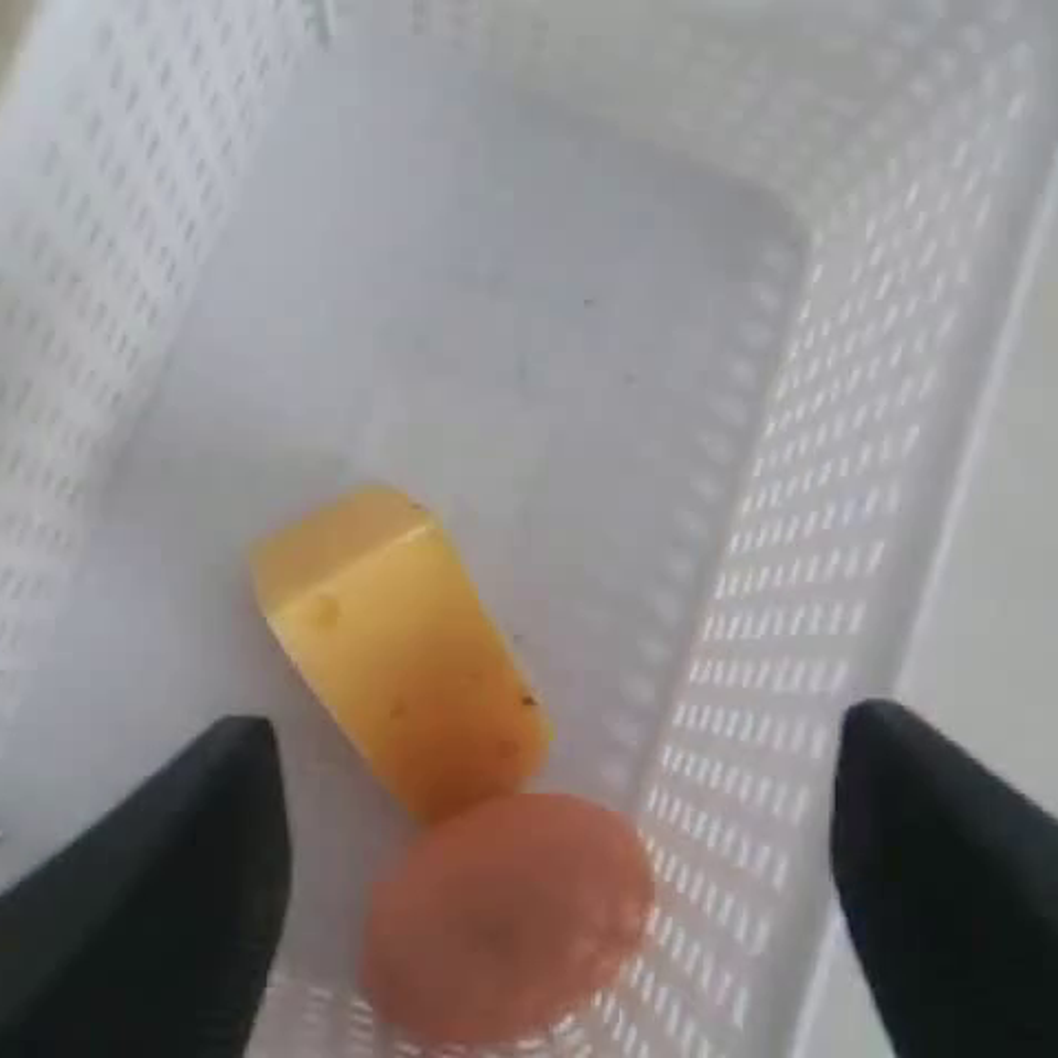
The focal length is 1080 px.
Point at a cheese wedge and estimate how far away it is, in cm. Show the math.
Location: (395, 649)
Opposite edges: (321, 702), (485, 612)
Size in the image = sqrt((485 - 321)^2 + (702 - 612)^2) = 187 px
Actual size: about 3.3 cm
Depth = focal length * actual size / size in the image = 1080 * 3.3 / 187 = 19.1 cm
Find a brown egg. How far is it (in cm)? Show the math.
Location: (505, 918)
Opposite edges: (375, 1011), (633, 826)
Size in the image = sqrt((633 - 375)^2 + (1011 - 826)^2) = 317 px
Actual size: about 5.5 cm
Depth = focal length * actual size / size in the image = 1080 * 5.5 / 317 = 18.7 cm
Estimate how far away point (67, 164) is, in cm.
17.0
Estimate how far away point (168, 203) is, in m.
0.216
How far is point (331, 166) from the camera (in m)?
0.240
